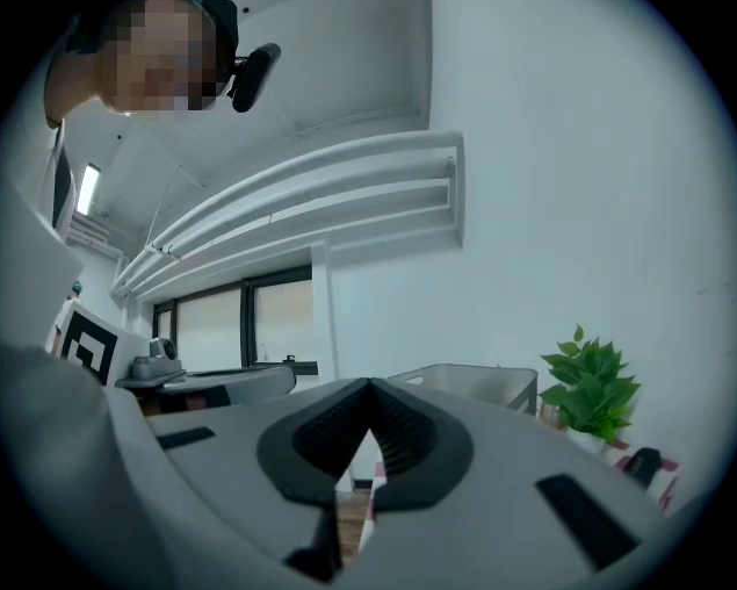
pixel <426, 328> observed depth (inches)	39
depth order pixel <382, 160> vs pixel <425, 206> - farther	pixel <425, 206>
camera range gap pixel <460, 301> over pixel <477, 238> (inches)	6
